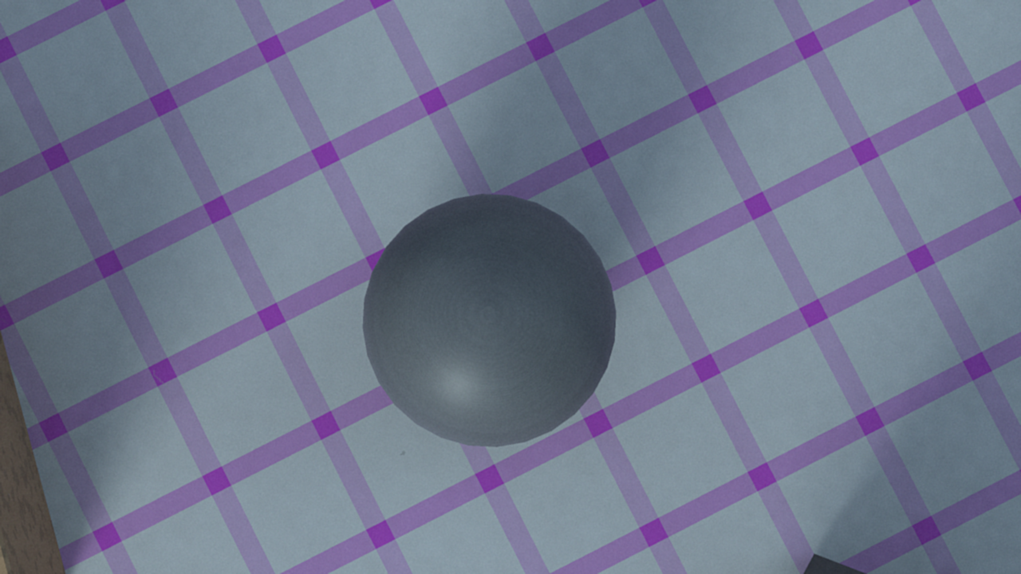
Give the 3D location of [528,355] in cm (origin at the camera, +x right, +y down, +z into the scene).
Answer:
(0.4, 1.5, 43.8)

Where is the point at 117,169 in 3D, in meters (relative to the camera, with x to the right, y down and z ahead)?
(-0.094, -0.028, 0.495)

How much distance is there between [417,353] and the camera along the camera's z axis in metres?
0.44

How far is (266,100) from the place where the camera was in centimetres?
49.6

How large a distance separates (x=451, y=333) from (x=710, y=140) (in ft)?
0.31

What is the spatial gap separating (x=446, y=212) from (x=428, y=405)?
42 mm

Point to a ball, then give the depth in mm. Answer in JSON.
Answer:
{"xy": [489, 320], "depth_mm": 436}

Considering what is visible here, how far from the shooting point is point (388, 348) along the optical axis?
1.467ft

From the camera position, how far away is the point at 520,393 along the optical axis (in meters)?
0.44

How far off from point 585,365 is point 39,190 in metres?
0.14

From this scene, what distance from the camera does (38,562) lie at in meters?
0.46

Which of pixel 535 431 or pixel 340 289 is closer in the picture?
pixel 535 431

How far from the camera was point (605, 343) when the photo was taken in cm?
45.3

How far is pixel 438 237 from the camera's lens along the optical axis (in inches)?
17.54

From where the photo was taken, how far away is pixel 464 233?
0.44m

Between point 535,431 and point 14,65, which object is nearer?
point 535,431

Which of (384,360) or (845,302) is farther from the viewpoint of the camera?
(845,302)

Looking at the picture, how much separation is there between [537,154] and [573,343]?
69 mm
